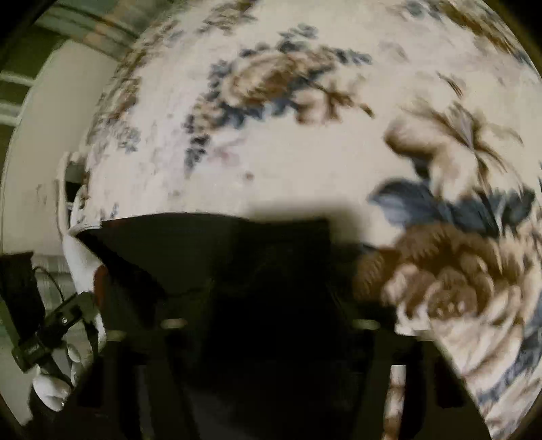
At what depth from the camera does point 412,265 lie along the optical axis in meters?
0.122

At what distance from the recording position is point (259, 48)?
0.215 meters

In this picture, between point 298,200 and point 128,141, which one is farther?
point 128,141

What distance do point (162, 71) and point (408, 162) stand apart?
20.36 inches

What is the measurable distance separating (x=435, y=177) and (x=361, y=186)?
6.3cm

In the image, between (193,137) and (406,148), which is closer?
(406,148)

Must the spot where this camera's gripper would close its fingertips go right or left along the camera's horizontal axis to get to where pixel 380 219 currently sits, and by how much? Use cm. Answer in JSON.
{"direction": "right", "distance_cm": 7.9}

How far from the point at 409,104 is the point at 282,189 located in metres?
0.144

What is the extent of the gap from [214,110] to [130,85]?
1.678 ft

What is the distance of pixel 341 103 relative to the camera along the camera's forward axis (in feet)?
0.525

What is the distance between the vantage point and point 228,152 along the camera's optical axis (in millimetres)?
209

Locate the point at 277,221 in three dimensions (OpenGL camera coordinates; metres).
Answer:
(0.005, 0.004, -0.177)

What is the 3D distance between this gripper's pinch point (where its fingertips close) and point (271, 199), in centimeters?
7.9

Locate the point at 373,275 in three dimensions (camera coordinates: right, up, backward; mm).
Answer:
(74, -36, -136)

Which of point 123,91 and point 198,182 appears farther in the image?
point 123,91

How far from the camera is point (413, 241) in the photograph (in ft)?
0.409

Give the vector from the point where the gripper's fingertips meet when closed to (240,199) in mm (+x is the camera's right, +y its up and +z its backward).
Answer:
(-31, 62, -67)

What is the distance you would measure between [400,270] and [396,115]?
129 millimetres

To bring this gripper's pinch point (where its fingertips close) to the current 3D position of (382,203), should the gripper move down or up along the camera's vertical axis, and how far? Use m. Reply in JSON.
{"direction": "up", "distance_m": 0.054}

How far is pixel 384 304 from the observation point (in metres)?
0.129

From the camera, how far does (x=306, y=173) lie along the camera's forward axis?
0.555ft

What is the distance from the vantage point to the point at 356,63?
156mm

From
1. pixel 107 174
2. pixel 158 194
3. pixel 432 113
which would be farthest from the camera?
pixel 107 174

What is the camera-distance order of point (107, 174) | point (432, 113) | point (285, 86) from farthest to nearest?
point (107, 174)
point (285, 86)
point (432, 113)

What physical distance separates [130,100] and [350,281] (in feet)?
2.092

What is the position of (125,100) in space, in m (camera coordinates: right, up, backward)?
(-0.425, 0.369, -0.416)

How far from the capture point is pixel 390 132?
0.139m
